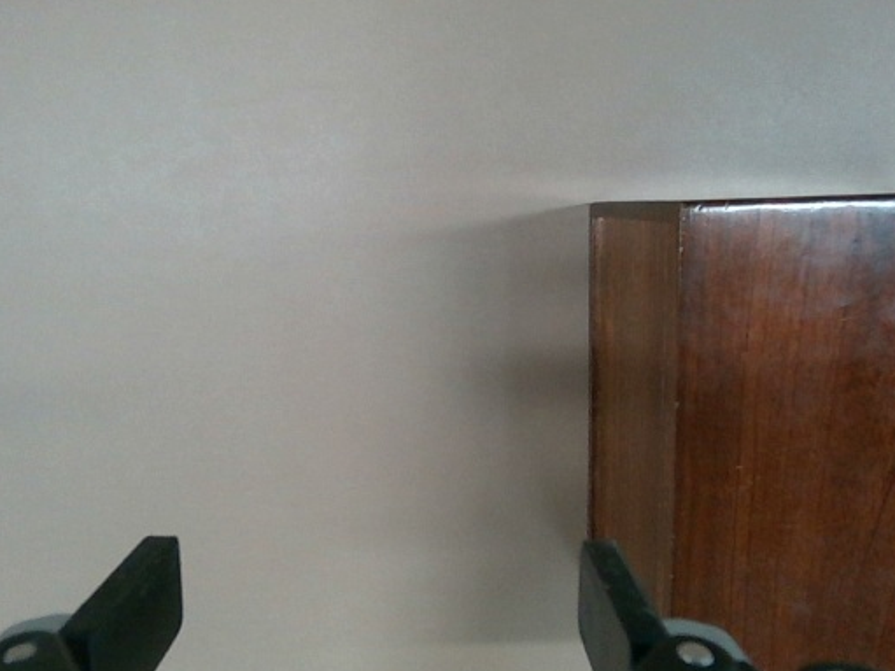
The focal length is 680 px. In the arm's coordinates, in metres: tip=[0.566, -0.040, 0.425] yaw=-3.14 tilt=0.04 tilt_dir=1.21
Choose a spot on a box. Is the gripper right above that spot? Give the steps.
Box: at (803, 419)
Where the gripper would land: (418, 328)
Error right in the picture ≈ 0.223 m
Error up in the picture ≈ -0.026 m
Picture right, in the arm's axes = (cos(yaw), sin(yaw)) = (cos(-3.14), sin(-3.14)) = (-1.000, -0.002)
Picture up, in the arm's axes = (-sin(yaw), cos(yaw)) = (0.002, -1.000)
Move = error right × picture right + error up × picture up = 0.223 × (-1.000, -0.002) + (-0.026) × (0.002, -1.000) = (-0.223, 0.026) m
New position = tip + move = (0.566, -0.040) + (-0.223, 0.026) = (0.343, -0.014) m
Distance to move = √((-0.223)² + 0.026²) = 0.225 m
Lined up (within 0.02 m)? 0.225 ≥ 0.02, so no
